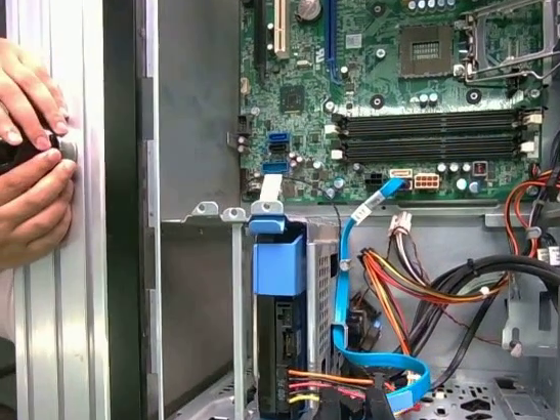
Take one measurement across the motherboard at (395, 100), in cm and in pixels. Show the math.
Real size ~ 24.3 cm
Edges: (241, 100), (543, 100)
Size in pixels = 543 - 241 = 302 px
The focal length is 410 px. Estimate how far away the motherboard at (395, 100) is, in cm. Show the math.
Depth = focal length * real size / size in pixels = 410 * 24.3 / 302 = 33.0 cm
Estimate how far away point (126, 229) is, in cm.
20.4
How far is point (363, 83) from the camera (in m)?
0.33
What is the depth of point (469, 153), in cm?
31.1
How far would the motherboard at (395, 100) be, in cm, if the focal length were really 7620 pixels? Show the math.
Depth = focal length * real size / size in pixels = 7620 * 24.3 / 302 = 613.1 cm
